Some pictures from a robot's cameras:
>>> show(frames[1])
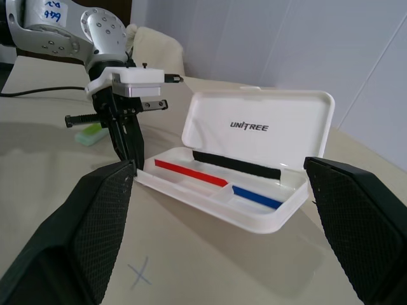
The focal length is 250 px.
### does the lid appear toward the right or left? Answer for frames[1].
right

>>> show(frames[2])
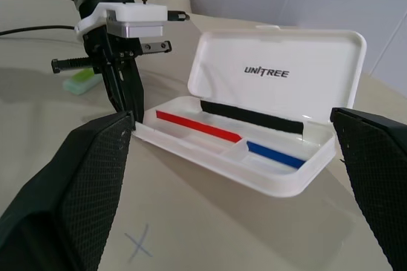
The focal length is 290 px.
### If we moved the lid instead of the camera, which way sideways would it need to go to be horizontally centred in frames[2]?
left

